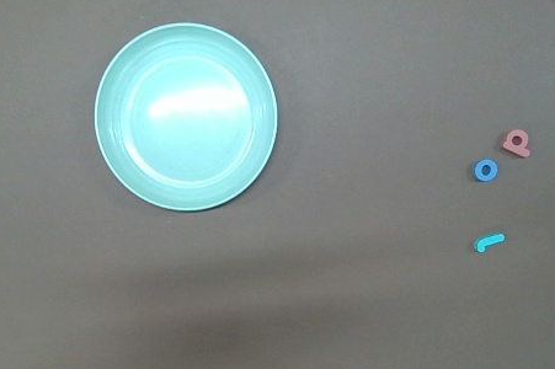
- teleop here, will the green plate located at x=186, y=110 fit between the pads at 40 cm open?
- yes
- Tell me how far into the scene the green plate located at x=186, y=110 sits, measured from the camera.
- ~53.1 cm
